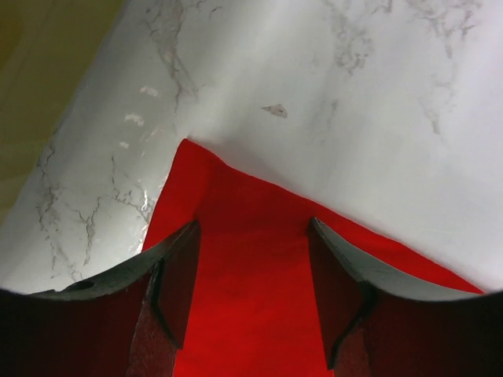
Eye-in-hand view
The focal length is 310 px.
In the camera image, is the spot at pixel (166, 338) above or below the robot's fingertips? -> below
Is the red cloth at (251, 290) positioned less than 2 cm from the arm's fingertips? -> no
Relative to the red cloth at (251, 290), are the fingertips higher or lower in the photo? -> higher
